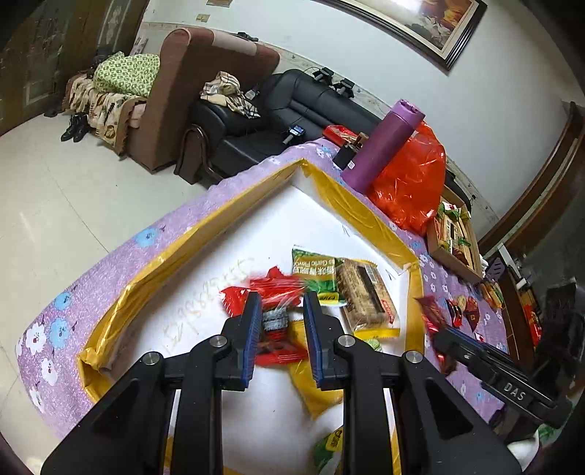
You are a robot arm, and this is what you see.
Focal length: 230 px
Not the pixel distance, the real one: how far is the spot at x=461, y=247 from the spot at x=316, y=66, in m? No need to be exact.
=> 1.64 m
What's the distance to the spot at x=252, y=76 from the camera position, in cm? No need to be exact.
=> 128 cm
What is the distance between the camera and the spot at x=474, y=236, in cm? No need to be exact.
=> 48 cm
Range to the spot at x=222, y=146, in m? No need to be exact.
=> 1.08 m
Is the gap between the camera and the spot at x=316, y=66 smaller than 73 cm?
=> No
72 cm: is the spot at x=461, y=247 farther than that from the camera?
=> No
